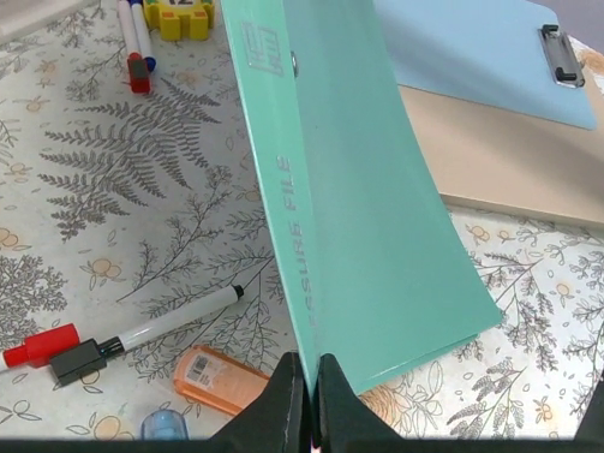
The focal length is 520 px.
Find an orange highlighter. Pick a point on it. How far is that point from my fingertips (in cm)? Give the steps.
Where the fingertips would meet: pixel (313, 359), depth ~ 14.9 cm
Orange highlighter: pixel (217, 381), depth ~ 25.6 cm
Forward = object depth - fingertip depth = 25.6 - 14.9 = 10.7 cm
Right of the fingertips ~ -4.9 cm
Down from the fingertips ~ 2.5 cm
Straight-line distance = sqrt(forward**2 + right**2 + down**2) = sqrt(10.7**2 + (-4.9)**2 + 2.5**2) = 12.0 cm
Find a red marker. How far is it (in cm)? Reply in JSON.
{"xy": [54, 341], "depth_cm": 25.1}
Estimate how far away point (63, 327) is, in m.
0.26
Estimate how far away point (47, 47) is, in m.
0.38
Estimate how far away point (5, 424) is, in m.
0.24
